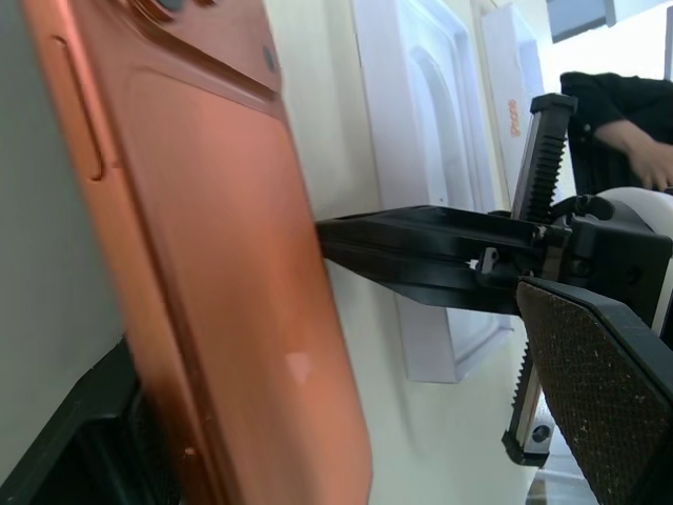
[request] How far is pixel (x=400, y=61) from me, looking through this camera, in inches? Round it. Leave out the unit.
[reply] 7
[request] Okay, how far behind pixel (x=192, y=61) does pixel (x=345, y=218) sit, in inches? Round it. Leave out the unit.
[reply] 2
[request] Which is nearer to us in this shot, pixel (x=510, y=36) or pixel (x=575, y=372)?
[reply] pixel (x=575, y=372)
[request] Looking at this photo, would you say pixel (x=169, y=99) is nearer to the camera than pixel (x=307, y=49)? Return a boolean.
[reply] true
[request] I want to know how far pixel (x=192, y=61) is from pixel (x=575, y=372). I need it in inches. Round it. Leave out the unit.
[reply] 4
